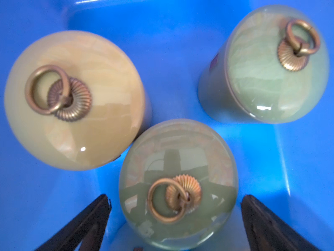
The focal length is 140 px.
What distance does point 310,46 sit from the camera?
84 mm

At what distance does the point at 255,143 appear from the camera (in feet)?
0.601

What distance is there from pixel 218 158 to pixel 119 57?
8.8cm

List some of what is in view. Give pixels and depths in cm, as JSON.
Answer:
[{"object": "cream canister", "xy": [73, 99], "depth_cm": 7.8}, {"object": "green-glazed tea canister", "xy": [177, 184], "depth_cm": 8.1}]

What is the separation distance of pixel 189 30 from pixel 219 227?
0.648ft

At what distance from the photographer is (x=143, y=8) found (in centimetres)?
17.6

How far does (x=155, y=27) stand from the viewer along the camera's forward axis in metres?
0.177

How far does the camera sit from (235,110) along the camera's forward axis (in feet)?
0.358

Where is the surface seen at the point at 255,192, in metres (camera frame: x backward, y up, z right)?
(-0.184, -0.084, 0.119)

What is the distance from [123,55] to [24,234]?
0.134 m

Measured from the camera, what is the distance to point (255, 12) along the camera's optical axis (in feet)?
0.323

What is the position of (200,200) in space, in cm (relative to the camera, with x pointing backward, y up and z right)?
(-8.4, -4.2, 2.0)

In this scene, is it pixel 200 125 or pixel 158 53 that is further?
pixel 158 53

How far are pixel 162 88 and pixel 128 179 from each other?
11.6 cm

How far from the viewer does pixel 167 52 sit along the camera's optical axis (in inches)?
6.97

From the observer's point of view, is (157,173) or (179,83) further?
(179,83)

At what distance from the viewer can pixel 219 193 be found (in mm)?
87

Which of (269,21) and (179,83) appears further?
(179,83)
